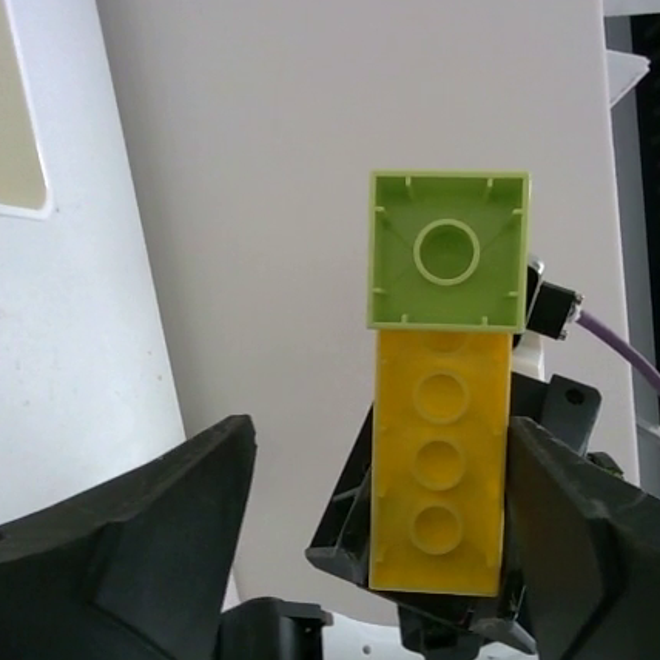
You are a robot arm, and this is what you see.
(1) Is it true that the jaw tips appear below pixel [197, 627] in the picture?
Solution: No.
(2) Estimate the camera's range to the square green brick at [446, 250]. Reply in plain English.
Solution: Somewhere near 4.9 inches.
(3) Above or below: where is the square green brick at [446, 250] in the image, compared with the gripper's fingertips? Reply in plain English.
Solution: The square green brick at [446, 250] appears above the gripper's fingertips in the image.
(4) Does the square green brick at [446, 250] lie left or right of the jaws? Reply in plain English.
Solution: That's right.
